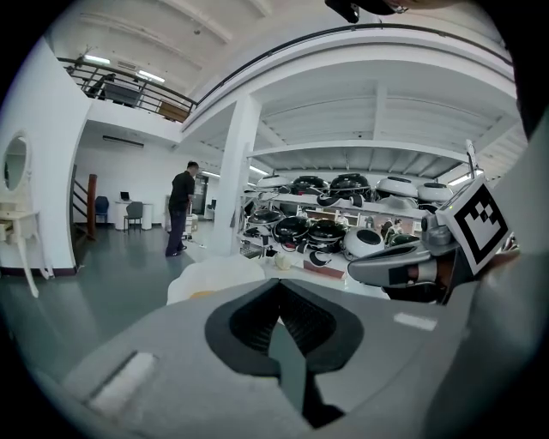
Operator: Measure how far the seat at (214, 273) and the spot at pixel (378, 172) are from each other. Roughly is fine.
Robot: 188 centimeters
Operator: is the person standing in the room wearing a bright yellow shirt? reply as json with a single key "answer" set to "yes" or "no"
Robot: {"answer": "no"}
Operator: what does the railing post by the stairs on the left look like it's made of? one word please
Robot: wood
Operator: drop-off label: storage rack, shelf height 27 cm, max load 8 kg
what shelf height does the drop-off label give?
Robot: 27 cm
Operator: The spot at pixel (366, 152) is how far from the camera? Roughly is fine.
Robot: 81 centimeters
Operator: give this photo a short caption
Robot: gripper's view of a workshop with loaded shelves
Operator: Less than 100 centimeters between the lens and the spot at pixel (224, 111)? Answer yes or no.
Robot: no
Operator: Is the spot at pixel (255, 165) set back farther from the camera than the seat at (214, 273)? Answer yes or no.
Robot: yes
